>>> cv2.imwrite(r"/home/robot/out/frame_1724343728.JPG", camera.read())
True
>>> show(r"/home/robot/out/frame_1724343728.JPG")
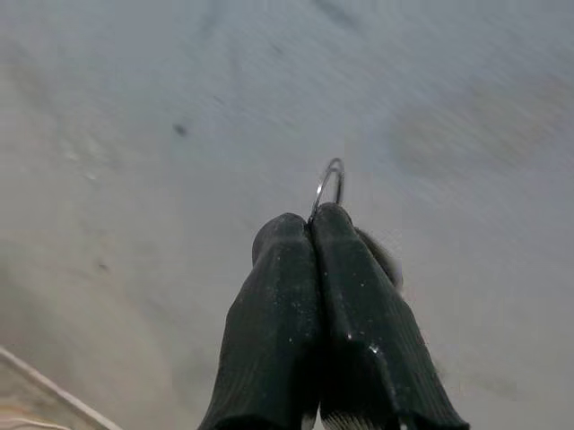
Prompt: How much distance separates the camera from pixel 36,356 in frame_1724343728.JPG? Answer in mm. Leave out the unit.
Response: 925

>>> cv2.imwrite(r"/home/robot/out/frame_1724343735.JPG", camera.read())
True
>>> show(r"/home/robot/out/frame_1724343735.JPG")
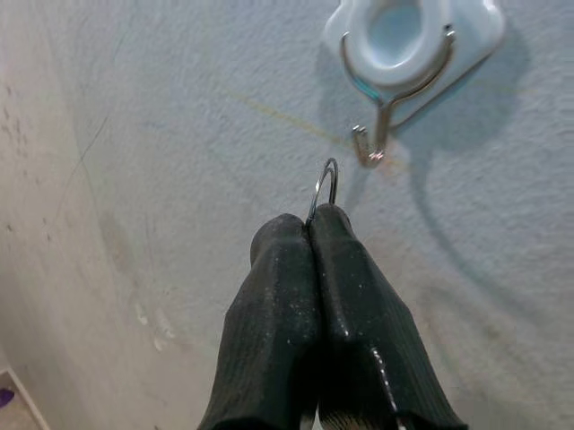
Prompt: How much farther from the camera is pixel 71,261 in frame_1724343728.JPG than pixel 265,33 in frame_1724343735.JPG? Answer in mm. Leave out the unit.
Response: 288

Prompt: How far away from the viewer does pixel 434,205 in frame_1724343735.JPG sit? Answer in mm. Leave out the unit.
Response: 122

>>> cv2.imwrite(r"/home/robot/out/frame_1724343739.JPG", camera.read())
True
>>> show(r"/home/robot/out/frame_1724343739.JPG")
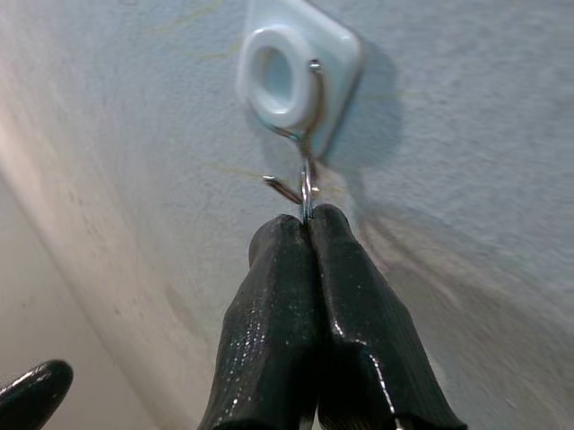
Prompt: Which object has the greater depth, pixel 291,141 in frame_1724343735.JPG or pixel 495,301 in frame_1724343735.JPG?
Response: pixel 291,141 in frame_1724343735.JPG

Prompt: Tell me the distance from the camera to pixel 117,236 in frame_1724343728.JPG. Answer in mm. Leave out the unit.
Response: 345

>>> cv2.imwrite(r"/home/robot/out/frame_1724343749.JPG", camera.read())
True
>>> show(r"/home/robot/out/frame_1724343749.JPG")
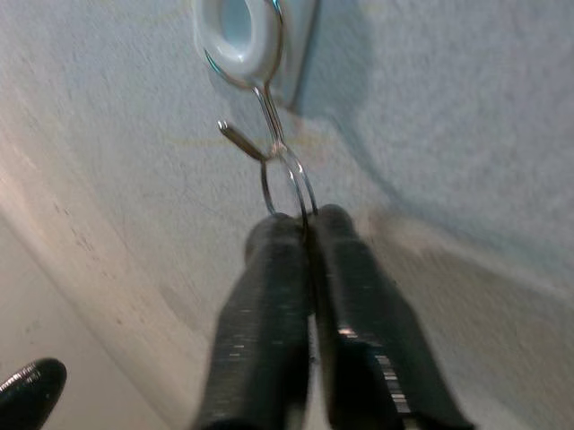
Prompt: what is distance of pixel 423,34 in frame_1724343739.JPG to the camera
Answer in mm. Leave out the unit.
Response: 81

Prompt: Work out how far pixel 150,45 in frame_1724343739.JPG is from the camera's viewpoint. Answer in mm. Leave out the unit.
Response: 165

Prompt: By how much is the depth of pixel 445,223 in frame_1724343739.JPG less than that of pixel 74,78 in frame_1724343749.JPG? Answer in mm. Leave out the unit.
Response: 109

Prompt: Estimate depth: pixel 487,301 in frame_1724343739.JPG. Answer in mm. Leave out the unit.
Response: 101

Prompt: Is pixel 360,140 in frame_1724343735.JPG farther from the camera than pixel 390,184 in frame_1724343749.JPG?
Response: Yes.

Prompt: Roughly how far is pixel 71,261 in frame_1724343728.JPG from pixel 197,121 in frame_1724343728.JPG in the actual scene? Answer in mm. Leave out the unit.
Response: 308

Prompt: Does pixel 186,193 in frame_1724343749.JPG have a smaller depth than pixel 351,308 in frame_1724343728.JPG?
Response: No.

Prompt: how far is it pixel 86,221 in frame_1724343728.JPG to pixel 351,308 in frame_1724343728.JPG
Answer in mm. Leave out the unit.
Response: 367

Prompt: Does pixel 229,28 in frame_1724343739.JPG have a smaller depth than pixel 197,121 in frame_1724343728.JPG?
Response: Yes.

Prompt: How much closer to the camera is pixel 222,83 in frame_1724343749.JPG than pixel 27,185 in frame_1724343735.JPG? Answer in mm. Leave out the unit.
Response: 296

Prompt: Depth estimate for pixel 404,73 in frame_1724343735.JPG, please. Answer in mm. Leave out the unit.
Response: 106

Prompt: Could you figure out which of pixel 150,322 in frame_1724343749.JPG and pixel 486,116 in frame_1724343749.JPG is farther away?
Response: pixel 150,322 in frame_1724343749.JPG

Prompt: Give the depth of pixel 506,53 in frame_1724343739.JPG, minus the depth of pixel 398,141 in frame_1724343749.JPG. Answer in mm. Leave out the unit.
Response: -24

